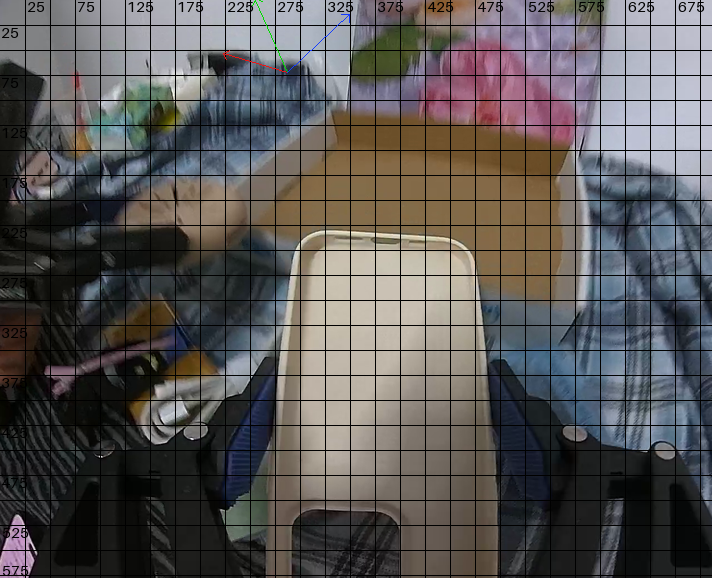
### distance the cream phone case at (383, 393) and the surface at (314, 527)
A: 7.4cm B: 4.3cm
A

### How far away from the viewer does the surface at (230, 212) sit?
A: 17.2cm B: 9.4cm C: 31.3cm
A

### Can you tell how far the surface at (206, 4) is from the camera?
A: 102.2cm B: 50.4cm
B

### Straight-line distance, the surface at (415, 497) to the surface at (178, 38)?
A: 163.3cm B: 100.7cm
B

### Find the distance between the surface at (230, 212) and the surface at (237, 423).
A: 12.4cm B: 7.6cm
A

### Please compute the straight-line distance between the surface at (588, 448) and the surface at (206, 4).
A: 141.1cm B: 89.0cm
B

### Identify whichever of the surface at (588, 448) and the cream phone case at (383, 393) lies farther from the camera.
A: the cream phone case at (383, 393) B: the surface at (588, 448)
A

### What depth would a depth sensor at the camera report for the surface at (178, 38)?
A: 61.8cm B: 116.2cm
A

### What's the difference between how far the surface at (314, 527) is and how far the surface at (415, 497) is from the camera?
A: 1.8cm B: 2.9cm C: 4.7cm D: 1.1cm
B

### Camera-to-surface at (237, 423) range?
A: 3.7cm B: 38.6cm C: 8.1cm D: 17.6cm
C

